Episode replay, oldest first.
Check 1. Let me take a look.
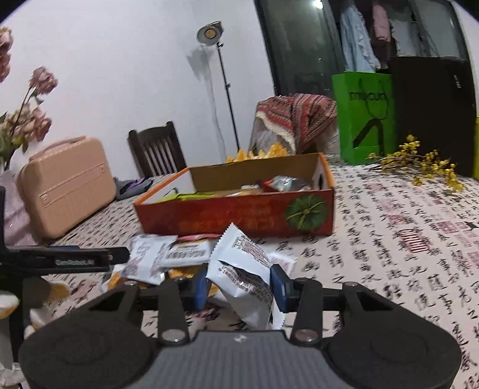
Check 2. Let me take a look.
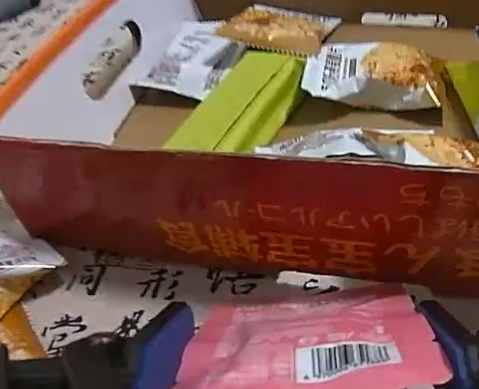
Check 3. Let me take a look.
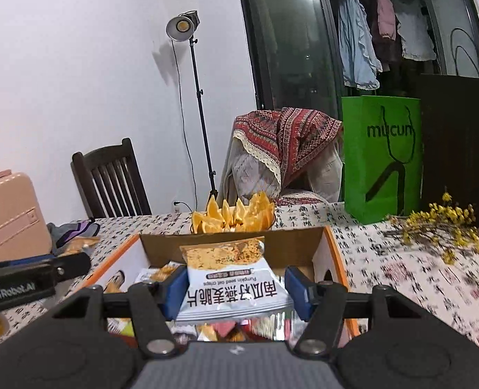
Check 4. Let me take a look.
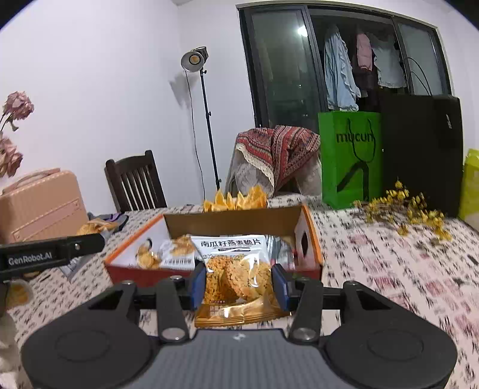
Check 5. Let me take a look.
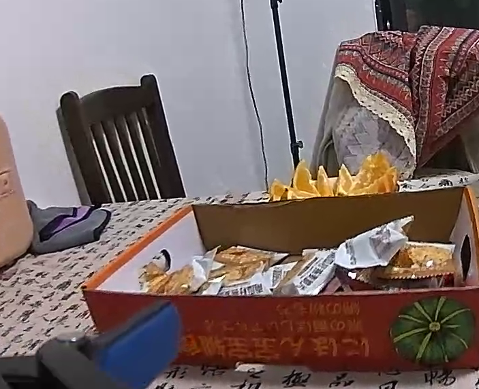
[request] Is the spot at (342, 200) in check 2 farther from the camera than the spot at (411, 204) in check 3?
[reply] no
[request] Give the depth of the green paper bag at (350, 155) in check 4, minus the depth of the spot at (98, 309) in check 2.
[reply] 11.8 inches
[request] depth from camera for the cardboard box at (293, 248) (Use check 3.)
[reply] roughly 15.5 inches
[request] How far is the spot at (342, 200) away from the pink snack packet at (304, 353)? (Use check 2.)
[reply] roughly 2.1 inches
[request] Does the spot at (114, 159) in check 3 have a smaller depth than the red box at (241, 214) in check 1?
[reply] no
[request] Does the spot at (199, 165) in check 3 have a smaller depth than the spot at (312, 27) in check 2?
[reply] no
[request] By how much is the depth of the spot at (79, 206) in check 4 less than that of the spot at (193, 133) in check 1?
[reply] 43.0 inches
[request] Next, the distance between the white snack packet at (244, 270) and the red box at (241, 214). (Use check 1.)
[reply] roughly 7.6 inches
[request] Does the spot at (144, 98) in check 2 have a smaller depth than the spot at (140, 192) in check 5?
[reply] yes
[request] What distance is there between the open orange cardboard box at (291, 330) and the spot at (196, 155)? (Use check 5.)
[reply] roughly 54.7 inches
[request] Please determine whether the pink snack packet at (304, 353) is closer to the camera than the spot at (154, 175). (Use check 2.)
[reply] yes
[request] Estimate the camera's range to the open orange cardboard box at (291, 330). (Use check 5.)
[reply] roughly 13.9 inches
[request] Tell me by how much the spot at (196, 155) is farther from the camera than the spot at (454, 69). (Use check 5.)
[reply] roughly 22.6 inches
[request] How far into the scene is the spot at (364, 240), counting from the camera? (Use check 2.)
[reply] roughly 6.9 inches
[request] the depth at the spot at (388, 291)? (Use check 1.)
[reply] roughly 7.0 inches
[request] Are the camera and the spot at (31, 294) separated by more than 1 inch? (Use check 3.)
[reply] yes
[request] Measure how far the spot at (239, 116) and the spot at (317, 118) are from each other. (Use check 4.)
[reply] roughly 28.0 inches
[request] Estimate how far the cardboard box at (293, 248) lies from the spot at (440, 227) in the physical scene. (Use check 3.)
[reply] roughly 11.6 inches
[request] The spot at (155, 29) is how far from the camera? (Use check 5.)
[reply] roughly 58.7 inches
